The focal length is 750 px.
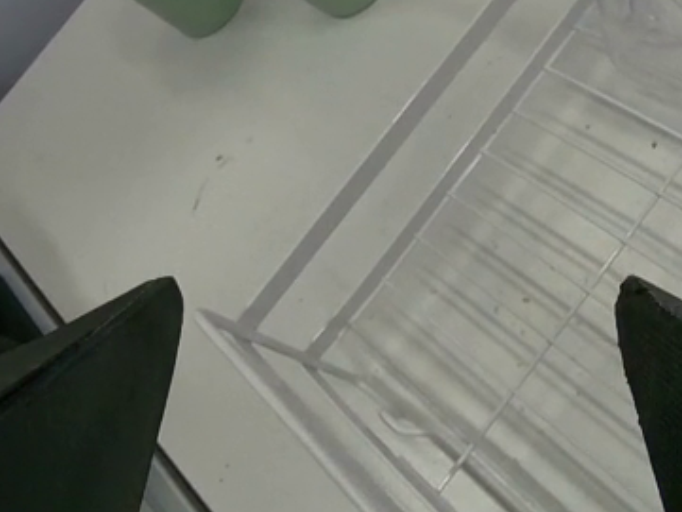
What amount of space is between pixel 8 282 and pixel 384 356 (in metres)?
0.304

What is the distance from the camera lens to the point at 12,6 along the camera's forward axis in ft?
2.145

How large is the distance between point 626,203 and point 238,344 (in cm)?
19.7

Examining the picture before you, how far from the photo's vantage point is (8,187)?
1.972 ft

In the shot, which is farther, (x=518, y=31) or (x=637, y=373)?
(x=518, y=31)

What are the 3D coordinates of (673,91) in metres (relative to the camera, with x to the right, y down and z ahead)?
(0.170, -0.084, 0.362)

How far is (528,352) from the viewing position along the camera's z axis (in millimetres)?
357

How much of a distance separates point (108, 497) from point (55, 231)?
47.0 centimetres

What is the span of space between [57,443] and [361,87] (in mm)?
386

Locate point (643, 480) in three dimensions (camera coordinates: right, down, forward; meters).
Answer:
(0.129, 0.095, 0.314)

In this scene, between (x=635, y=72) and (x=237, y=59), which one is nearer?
(x=635, y=72)

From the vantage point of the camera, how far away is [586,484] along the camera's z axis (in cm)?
32.5

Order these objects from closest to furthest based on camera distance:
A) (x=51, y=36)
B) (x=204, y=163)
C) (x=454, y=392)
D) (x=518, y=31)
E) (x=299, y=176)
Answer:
1. (x=454, y=392)
2. (x=518, y=31)
3. (x=299, y=176)
4. (x=204, y=163)
5. (x=51, y=36)

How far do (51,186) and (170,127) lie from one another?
11.2cm

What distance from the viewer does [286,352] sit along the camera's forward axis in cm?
33.6

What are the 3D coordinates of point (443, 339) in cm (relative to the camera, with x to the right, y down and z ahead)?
(5.2, 4.2, 38.1)

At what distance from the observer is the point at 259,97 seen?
1.644 feet

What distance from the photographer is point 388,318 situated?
400mm

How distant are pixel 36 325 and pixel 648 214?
39.7 cm

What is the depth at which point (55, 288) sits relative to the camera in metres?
0.533

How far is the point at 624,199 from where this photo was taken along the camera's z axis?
1.170 feet

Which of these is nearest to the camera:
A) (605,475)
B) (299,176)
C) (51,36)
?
(605,475)

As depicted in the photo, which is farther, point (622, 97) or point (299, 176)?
point (299, 176)
